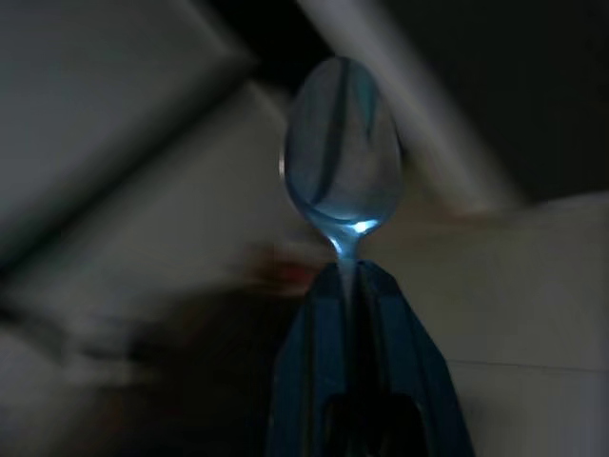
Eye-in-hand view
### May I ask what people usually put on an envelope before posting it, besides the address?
A postage stamp.

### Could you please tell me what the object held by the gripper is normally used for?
Eating or stirring food.

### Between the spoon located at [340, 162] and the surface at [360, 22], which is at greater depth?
surface at [360, 22]

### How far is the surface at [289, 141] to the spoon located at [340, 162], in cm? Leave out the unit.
1.8

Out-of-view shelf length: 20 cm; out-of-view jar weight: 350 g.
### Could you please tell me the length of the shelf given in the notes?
The notes give the shelf's length as 20 cm.

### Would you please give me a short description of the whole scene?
A dark blue gripper reaches up from the bottom of the view, holding a utensil with a shiny, rounded bowl. Behind it are pale, grey and dark surfaces, along with a dark brownish patch at the lower left.

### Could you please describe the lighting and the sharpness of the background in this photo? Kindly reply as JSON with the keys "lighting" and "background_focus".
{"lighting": "dim", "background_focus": "blurred"}

